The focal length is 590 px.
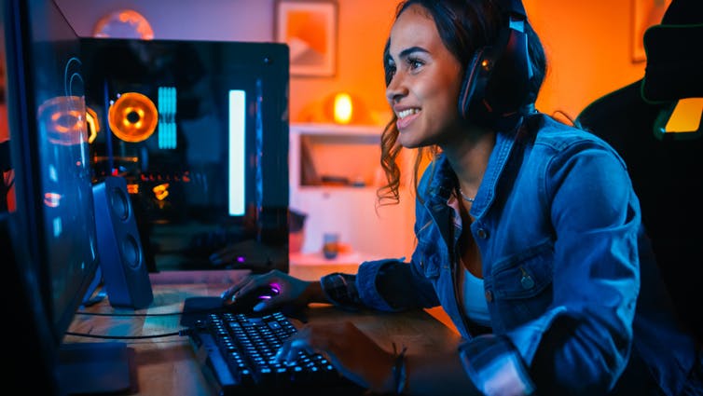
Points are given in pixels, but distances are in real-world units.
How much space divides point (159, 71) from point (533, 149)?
0.81m

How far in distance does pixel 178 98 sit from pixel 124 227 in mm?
343

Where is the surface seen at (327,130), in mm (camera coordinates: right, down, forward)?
(-138, -391, 3443)

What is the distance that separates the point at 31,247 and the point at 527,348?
489mm

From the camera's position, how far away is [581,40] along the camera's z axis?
3699mm

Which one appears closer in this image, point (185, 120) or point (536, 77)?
point (536, 77)

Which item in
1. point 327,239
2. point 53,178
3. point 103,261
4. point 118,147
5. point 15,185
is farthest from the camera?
point 327,239

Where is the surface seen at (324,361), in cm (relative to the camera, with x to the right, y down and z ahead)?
(-3, 19, 69)

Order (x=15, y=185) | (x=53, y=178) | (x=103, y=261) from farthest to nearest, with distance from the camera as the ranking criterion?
1. (x=103, y=261)
2. (x=53, y=178)
3. (x=15, y=185)

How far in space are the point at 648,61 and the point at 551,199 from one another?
420 millimetres

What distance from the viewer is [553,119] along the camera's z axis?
38.2 inches

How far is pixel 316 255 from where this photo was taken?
3.41 meters

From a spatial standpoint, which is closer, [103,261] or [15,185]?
[15,185]

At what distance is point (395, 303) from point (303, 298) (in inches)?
6.7

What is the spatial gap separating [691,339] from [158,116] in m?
1.08

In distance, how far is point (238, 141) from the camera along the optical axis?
51.3 inches

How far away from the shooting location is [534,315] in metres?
0.87

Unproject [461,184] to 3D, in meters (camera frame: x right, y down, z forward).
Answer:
(0.20, -0.02, 1.11)

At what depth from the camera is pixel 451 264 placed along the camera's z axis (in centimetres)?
103

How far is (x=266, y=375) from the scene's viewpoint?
0.65m

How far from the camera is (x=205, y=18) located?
372cm

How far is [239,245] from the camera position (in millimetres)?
1319
